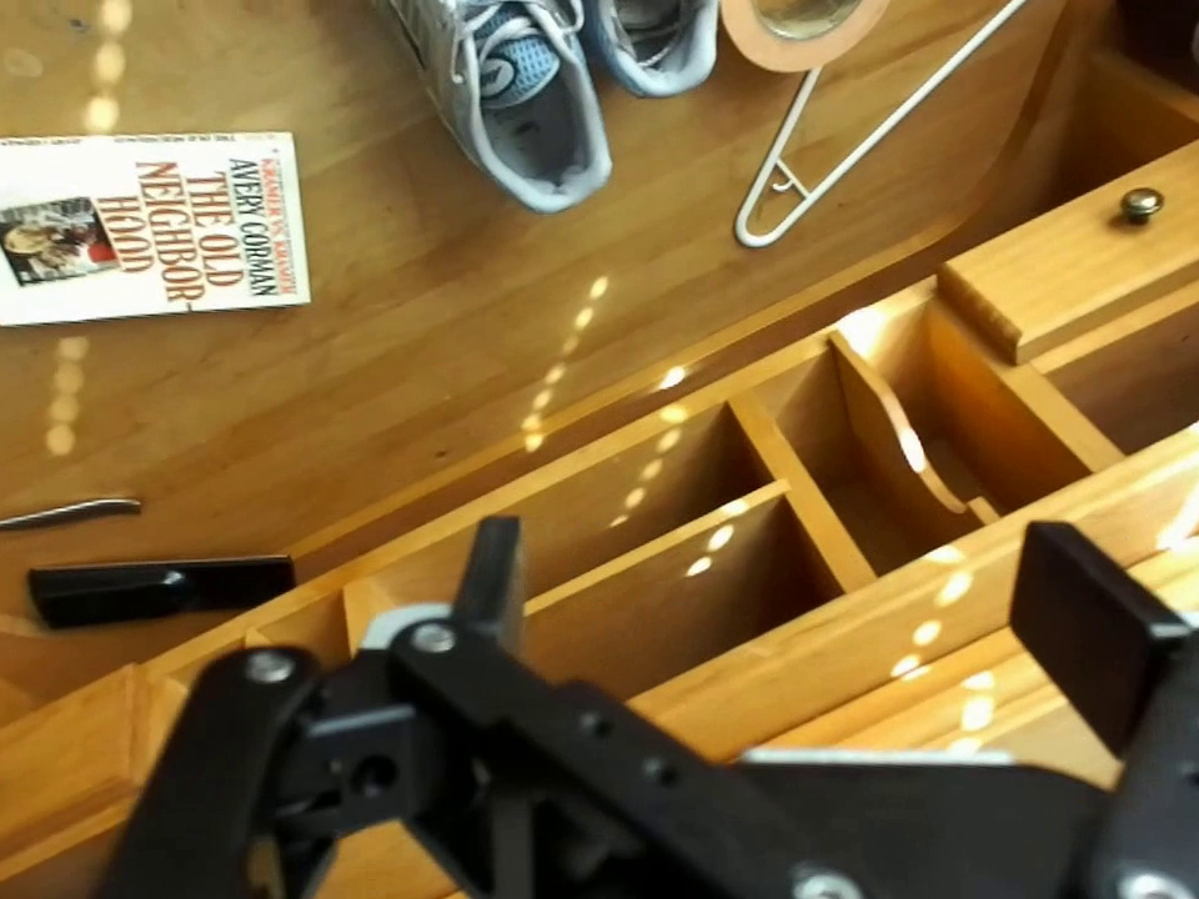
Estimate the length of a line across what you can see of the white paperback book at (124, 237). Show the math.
True size ≈ 10.9 cm
Opposite edges: (118, 136), (130, 315)
Size in the image = √((130 - 118)² + (315 - 136)²) = 179 px
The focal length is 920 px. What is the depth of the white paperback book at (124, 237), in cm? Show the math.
Depth = focal length × true size / size in the image = 920 × 10.9 / 179 = 56.0 cm
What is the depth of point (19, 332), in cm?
58.0
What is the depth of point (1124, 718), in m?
0.13
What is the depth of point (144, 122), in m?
0.52
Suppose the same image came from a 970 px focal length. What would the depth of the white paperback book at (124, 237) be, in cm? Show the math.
Depth = focal length × true size / size in the image = 970 × 10.9 / 179 = 59.1 cm
